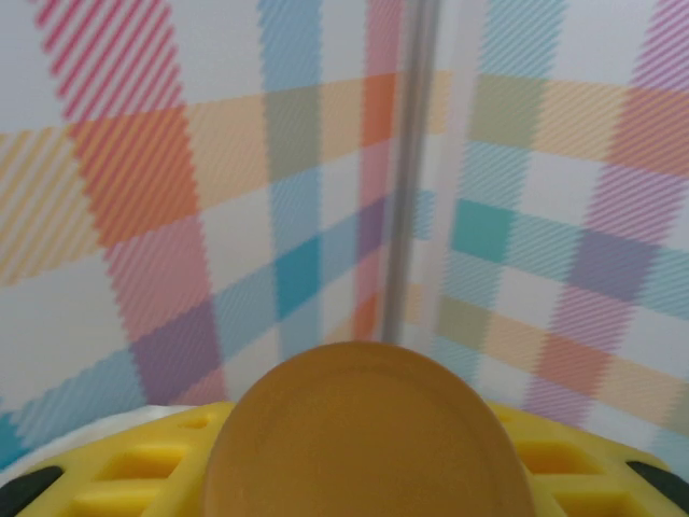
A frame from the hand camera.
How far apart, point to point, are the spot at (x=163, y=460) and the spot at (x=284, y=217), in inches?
Roughly 15.7 in.
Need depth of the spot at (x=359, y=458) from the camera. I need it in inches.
Roughly 2.2 in.
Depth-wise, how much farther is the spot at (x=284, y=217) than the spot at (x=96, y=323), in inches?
Roughly 5.9 in.
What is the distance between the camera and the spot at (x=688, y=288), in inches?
Roughly 20.1 in.
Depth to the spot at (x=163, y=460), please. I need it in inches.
Roughly 2.8 in.
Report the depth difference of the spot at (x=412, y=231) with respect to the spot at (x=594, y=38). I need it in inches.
Roughly 9.3 in.
